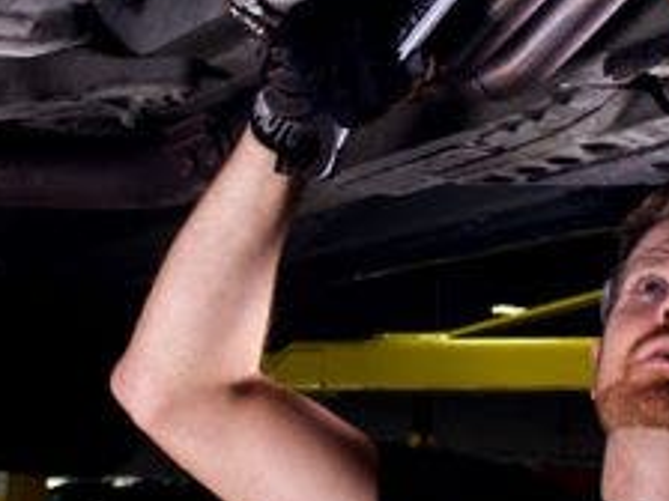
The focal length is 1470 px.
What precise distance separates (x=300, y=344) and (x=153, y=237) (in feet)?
9.24

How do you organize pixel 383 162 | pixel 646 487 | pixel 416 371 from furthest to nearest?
pixel 416 371
pixel 383 162
pixel 646 487

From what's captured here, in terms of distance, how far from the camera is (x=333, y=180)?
4.30 meters

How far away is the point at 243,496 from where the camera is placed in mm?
1924

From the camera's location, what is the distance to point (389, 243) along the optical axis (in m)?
5.86

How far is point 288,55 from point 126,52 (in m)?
1.98

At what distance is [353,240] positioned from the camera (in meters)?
5.91

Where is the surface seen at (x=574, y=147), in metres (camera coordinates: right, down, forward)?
(0.60, -0.26, 3.70)

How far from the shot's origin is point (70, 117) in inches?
177

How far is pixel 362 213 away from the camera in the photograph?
5.65 metres

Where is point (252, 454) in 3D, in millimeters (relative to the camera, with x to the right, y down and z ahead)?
(-106, 264, 1893)

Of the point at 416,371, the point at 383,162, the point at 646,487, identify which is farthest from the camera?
the point at 416,371

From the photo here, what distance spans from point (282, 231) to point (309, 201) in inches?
113

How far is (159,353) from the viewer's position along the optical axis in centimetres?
189

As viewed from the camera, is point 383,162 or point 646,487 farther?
point 383,162

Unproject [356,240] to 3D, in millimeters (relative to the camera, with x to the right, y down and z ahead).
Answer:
(89, -42, 5901)

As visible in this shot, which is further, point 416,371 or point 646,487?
point 416,371

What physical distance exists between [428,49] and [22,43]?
3.47 feet

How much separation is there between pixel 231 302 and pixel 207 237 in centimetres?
9

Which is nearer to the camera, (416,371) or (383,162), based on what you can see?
(383,162)

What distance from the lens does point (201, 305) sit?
188 centimetres

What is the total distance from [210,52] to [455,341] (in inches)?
188

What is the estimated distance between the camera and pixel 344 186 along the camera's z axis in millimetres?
4367
